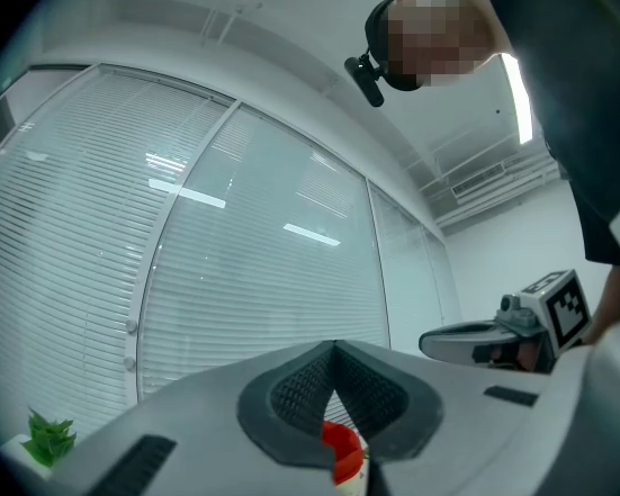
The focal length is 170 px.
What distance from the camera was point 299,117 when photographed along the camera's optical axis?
3.734 feet

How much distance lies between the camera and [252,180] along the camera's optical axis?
0.729 metres

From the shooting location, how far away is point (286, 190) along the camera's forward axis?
2.683 feet

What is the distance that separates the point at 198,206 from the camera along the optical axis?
568 mm

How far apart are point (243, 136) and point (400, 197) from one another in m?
1.606

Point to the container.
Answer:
[347,448]

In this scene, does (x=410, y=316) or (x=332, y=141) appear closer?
(x=410, y=316)

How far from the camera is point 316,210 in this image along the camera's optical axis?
885 millimetres

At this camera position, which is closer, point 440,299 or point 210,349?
point 210,349

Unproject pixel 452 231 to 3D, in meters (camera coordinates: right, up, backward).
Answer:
(2.492, 0.326, -2.379)

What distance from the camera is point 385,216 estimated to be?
133.0 centimetres

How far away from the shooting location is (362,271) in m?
0.930

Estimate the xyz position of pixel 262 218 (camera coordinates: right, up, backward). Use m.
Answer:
(-0.197, 0.122, -0.698)

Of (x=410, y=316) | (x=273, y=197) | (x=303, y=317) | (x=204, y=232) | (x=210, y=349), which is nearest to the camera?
(x=210, y=349)

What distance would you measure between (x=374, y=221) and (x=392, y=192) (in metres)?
0.662

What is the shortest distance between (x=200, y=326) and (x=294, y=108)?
4.969 ft

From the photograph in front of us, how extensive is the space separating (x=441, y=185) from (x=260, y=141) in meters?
3.206

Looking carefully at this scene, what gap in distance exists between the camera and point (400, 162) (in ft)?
7.557
